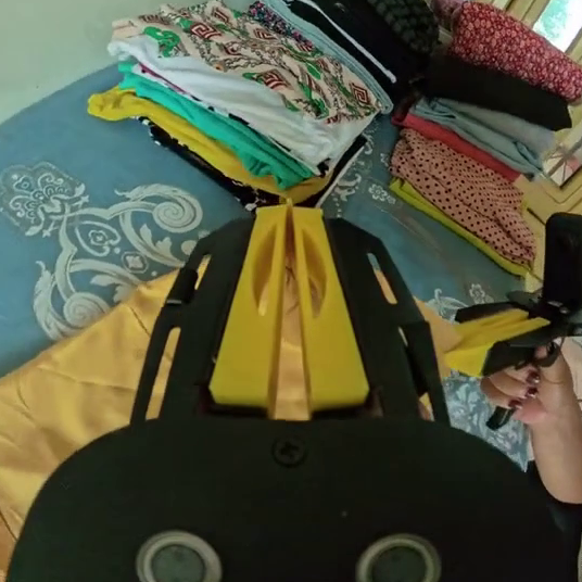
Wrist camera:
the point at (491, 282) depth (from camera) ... 57.6 centimetres
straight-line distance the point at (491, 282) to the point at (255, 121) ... 57.0 centimetres
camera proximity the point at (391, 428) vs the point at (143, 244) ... The point at (391, 428)
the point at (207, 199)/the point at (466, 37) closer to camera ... The point at (207, 199)
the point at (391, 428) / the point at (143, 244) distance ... 39.5 centimetres
